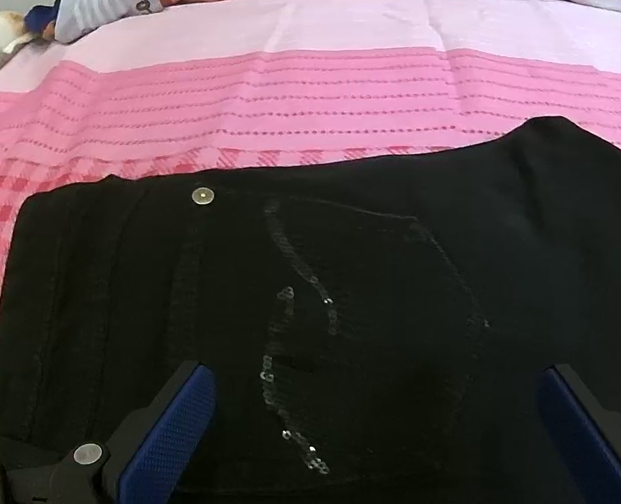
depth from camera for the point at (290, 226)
I'd estimate 7 in.
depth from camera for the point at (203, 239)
I'd estimate 7 in.
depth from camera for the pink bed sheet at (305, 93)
I'd estimate 11 in.
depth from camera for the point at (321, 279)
I'd estimate 7 in.
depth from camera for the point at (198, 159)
I'd estimate 10 in.
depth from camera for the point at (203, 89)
I'd estimate 12 in.
